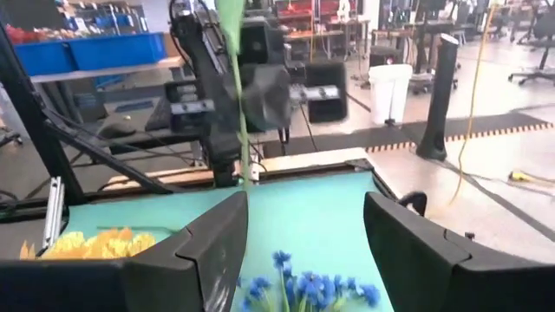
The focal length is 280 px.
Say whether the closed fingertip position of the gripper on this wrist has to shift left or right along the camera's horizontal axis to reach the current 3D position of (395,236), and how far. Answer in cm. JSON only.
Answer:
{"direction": "right", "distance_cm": 2.2}

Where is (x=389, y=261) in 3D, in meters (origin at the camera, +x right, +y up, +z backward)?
(0.033, -0.032, -0.085)

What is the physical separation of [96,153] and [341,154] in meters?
0.621

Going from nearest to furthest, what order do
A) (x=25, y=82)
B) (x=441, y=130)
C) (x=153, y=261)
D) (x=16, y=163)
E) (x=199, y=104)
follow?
(x=153, y=261) → (x=199, y=104) → (x=25, y=82) → (x=441, y=130) → (x=16, y=163)

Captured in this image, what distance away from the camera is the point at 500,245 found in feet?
5.091

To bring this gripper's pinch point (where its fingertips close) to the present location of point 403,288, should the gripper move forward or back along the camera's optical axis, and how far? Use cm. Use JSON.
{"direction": "back", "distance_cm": 3.2}

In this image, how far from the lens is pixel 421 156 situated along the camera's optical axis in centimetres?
253.2

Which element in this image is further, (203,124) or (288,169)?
(288,169)

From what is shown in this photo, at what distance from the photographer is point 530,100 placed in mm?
3404

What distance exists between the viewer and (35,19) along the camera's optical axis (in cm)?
307.3

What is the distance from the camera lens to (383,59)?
396.8cm

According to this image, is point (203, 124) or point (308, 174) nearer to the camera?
point (203, 124)

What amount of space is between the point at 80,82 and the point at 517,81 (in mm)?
5578

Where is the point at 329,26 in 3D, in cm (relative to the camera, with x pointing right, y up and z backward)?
(75.4, 203.4, -434.9)

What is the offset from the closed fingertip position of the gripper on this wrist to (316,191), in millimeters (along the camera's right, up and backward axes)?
(72, -65, -566)

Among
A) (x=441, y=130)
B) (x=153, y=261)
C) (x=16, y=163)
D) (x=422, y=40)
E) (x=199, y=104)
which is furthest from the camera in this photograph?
(x=422, y=40)

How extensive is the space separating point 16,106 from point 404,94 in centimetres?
323.9

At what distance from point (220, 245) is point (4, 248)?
0.791m

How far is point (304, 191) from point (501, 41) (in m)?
5.484

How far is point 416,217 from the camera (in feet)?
0.267

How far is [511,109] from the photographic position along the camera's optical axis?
322.9cm

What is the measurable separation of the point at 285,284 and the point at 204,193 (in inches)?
12.83

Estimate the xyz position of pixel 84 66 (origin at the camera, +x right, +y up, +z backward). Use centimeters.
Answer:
(-132.6, 61.2, -187.0)

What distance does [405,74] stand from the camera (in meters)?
3.015

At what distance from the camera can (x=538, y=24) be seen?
13.225 ft

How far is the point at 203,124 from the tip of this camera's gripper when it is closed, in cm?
22.4

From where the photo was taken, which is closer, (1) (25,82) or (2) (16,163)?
(1) (25,82)
